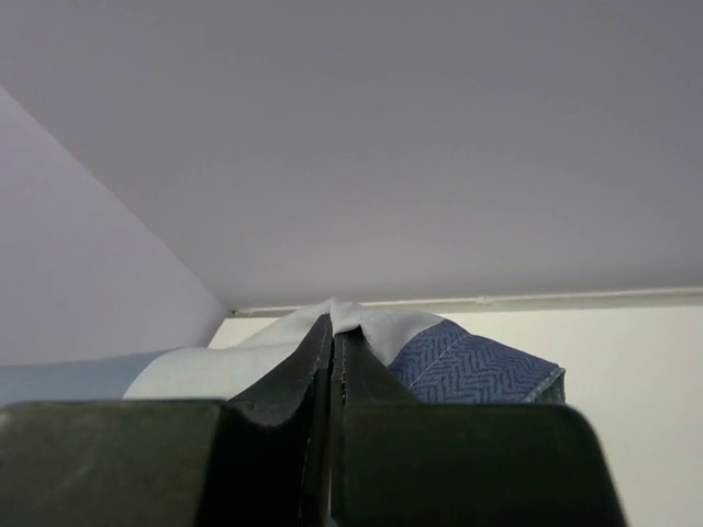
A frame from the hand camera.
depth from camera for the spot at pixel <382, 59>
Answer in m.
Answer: 0.472 metres.
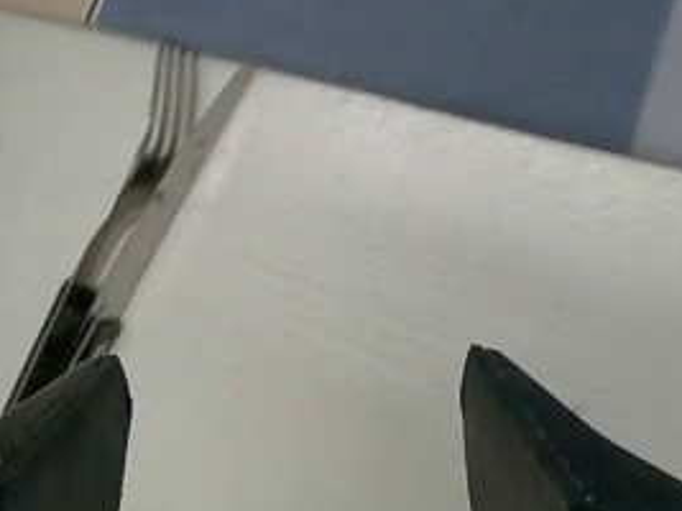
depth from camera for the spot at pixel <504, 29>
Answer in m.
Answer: 0.317 metres.
